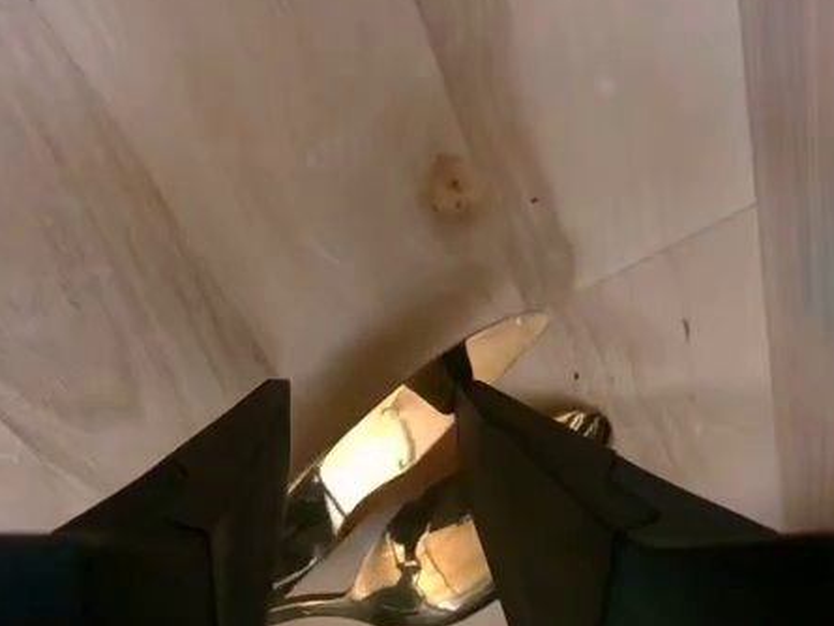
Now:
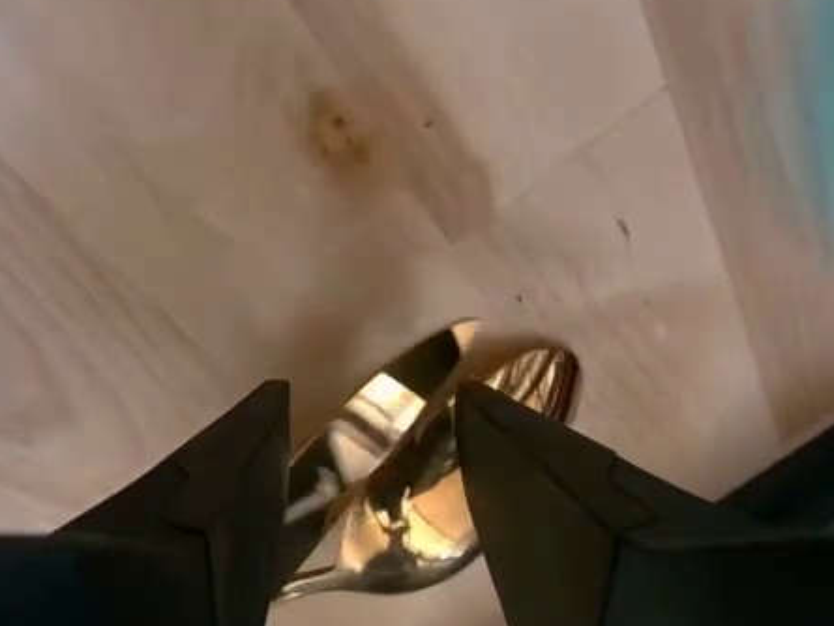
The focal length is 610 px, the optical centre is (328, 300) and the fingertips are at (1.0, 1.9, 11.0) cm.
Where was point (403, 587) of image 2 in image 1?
[407, 625]
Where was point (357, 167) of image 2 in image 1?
[461, 227]
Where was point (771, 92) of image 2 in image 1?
out of view
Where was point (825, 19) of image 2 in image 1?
out of view
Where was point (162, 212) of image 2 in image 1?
[271, 235]
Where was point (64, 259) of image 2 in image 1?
[170, 264]
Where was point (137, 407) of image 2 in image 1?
[199, 412]
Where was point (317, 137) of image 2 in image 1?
[432, 195]
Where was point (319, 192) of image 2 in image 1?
[423, 242]
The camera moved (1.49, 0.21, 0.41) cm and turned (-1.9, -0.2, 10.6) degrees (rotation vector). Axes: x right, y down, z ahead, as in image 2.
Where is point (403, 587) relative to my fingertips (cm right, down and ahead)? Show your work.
In image 1: (407, 625)
Lens distortion: small
Without the rotation = (407, 625) rotated by (1.9, 0.2, -10.6) degrees = (464, 580)
Disparity in x = 464 - 403 = 61 px
Pixels from centre = 464 - 328 = 136 px
Depth = (focal length * move right - pixels from centre * move ahead) / disparity = (610 * 1.49 - 136 * 0.41) / 61 = (908.9 - 55.76) / 61 = 853.14 / 61 = 14.0 cm
Right of the camera = (x - centre x) * depth / focal length = (403 - 328) * 14.0 / 610 = 1.7 cm
Down from the camera = (y - centre y) * depth / focal length = (587 - 300) * 14.0 / 610 = 6.6 cm
Offset = (right, down, depth) - fingertips = (1.7, 6.6, 14.0) - (1.0, 1.9, 11.0) = (0.7, 4.7, 3.0) cm
Would the fingertips close on that exact spot? no
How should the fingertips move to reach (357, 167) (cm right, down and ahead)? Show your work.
In image 1: (461, 227)
Lens distortion: small
Without the rotation = (461, 227) rotated by (1.9, 0.2, -10.6) degrees = (446, 183)
Disparity in x = 446 - 357 = 89 px
Pixels from centre = 446 - 328 = 118 px
Depth = (focal length * move right - pixels from centre * move ahead) / disparity = (610 * 1.49 - 118 * 0.41) / 89 = (908.9 - 48.38) / 89 = 860.52 / 89 = 9.7 cm
Right of the camera = (x - centre x) * depth / focal length = (357 - 328) * 9.7 / 610 = 0.5 cm
Down from the camera = (y - centre y) * depth / focal length = (167 - 300) * 9.7 / 610 = -2.1 cm
Offset = (right, down, depth) - fingertips = (0.5, -2.1, 9.7) - (1.0, 1.9, 11.0) = (-0.5, -4.0, -1.3) cm
Would the fingertips close on that exact spot? no
